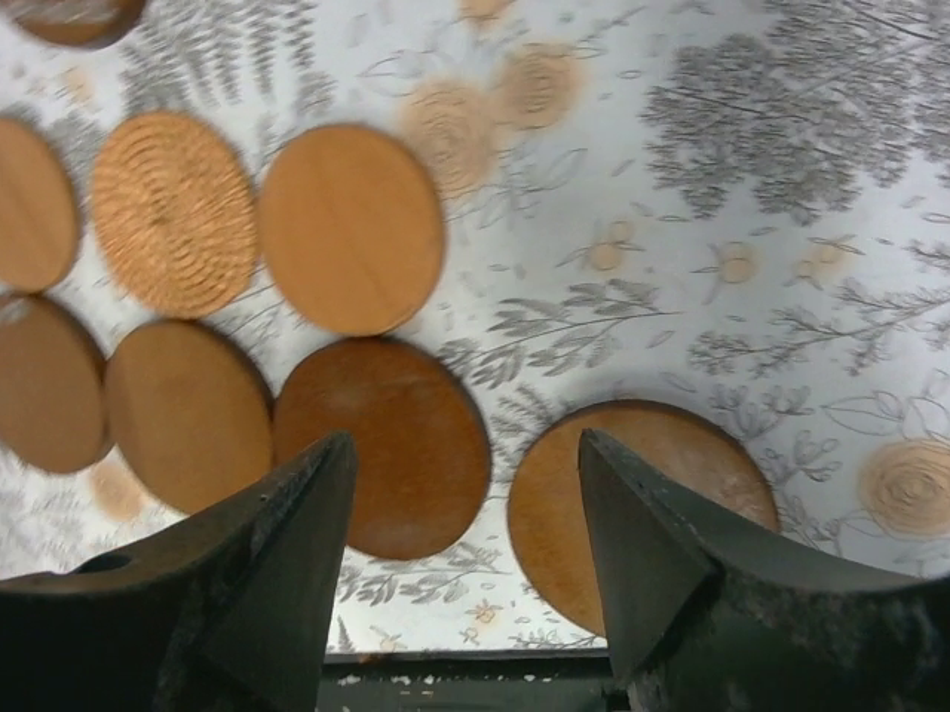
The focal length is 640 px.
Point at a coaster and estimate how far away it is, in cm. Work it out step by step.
Position in the image: (368, 386)
Endpoints: (312, 355), (462, 533)
Apparent span = sqrt((462 - 312)^2 + (533 - 355)^2) = 233 px
Actual span: about 10.6 cm
Distance = focal length * actual span / apparent span = 640 * 10.6 / 233 = 29.1 cm
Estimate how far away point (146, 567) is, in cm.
7.2
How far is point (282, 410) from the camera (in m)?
0.306
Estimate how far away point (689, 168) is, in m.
0.229
